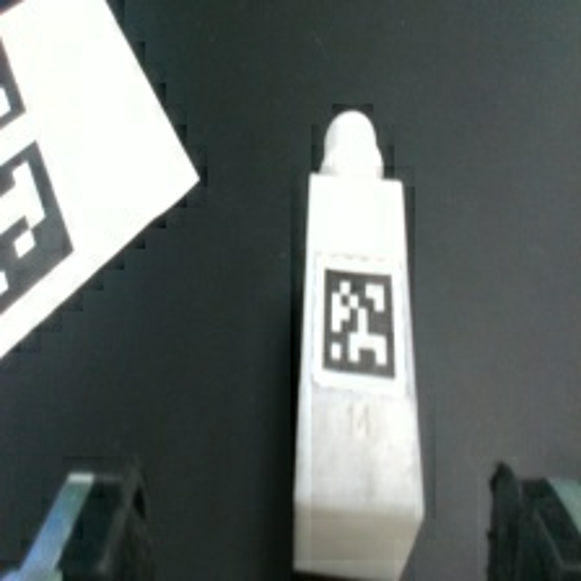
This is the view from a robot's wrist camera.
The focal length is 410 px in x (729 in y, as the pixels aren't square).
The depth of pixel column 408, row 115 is 191 mm.
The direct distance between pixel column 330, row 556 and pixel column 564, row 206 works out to 132 mm.
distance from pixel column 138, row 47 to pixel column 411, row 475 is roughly 180 mm
